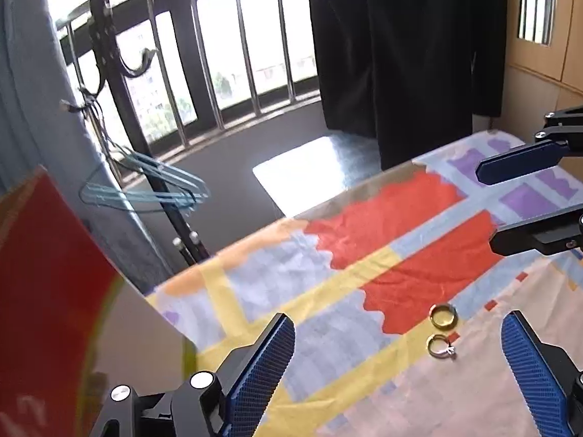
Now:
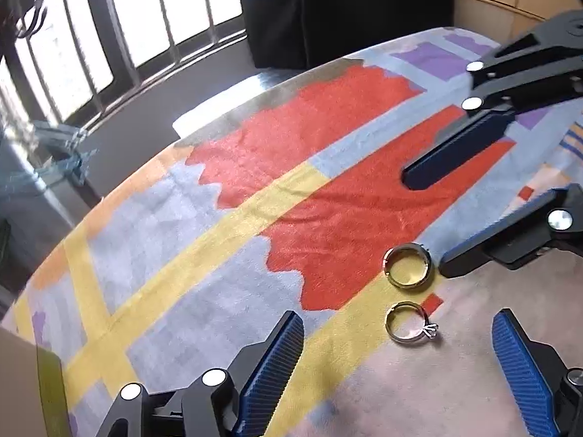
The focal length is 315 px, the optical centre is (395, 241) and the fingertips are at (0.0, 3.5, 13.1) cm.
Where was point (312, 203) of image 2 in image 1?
[391, 273]
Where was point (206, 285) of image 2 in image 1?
[324, 313]
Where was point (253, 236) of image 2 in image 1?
[355, 289]
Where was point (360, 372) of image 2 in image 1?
[410, 369]
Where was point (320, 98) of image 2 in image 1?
[396, 197]
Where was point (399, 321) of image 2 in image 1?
[434, 344]
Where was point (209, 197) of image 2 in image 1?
[324, 260]
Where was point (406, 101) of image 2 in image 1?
[454, 205]
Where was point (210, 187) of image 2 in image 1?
[324, 253]
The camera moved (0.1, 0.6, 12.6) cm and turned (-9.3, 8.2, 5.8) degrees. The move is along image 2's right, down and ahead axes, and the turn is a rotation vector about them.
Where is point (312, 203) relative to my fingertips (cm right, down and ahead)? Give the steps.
Match in image 1: (391, 273)
Lens distortion: too large to triangulate
Estimated depth ≈ 17.2 cm
Right of the camera ≈ -4.7 cm
Down from the camera ≈ -2.1 cm
Offset = (right, down, depth) − fingertips = (-4.7, -2.1, 17.2) − (0.0, 3.5, 13.1) = (-4.7, -5.6, 4.1) cm
Between the fingers? no
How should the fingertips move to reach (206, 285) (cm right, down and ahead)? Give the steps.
Match in image 1: (324, 313)
Lens distortion: too large to triangulate
Estimated depth ≈ 14.0 cm
Right of the camera ≈ -9.7 cm
Down from the camera ≈ 2.3 cm
Offset = (right, down, depth) − fingertips = (-9.7, 2.3, 14.0) − (0.0, 3.5, 13.1) = (-9.7, -1.2, 0.9) cm
Between the fingers? no
